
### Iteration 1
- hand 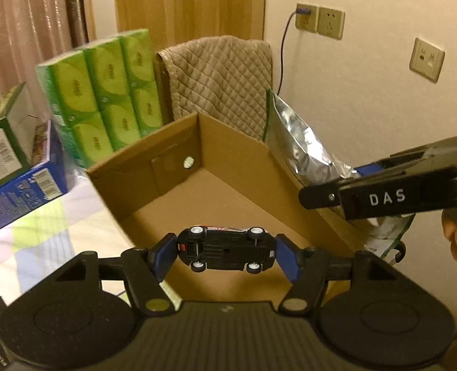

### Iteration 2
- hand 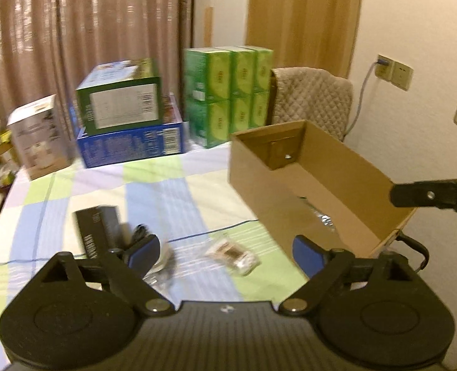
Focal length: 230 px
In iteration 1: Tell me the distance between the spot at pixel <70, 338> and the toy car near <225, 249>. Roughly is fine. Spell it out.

four inches

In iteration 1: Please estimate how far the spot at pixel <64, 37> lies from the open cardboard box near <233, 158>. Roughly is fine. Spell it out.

forty-eight inches


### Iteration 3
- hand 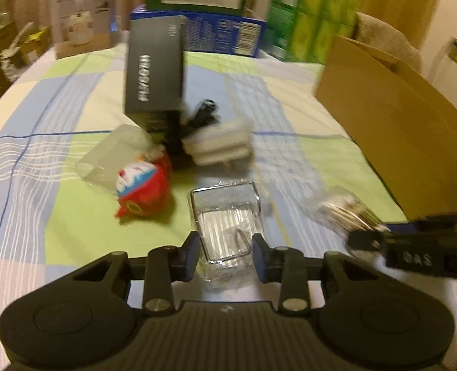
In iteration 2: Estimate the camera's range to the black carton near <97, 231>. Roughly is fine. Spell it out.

eleven inches

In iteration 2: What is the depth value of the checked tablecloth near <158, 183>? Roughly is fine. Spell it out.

twenty inches


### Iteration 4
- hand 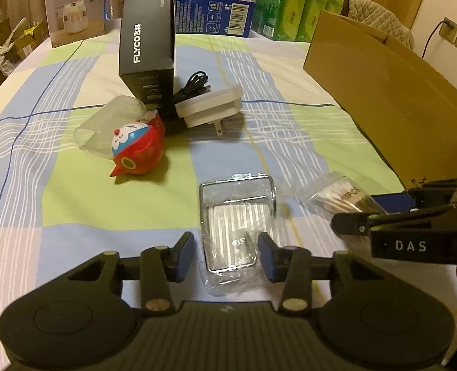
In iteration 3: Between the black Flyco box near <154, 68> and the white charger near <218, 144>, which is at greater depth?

the white charger

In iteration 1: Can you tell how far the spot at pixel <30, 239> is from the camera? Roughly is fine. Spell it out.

thirteen inches

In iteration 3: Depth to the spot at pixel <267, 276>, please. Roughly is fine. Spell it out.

four inches

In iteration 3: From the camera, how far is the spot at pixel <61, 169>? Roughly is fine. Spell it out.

eight inches

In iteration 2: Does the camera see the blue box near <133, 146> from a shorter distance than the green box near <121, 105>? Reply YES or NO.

NO

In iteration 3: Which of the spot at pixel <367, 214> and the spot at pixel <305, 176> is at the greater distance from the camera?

the spot at pixel <305, 176>

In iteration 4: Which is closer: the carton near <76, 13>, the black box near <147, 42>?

the black box

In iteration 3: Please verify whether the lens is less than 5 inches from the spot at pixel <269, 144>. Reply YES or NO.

NO

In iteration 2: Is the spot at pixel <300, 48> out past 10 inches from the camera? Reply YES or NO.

YES

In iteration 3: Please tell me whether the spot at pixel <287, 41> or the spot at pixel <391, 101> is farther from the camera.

the spot at pixel <287, 41>

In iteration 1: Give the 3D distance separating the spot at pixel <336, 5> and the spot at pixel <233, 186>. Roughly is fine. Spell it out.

twenty-three inches

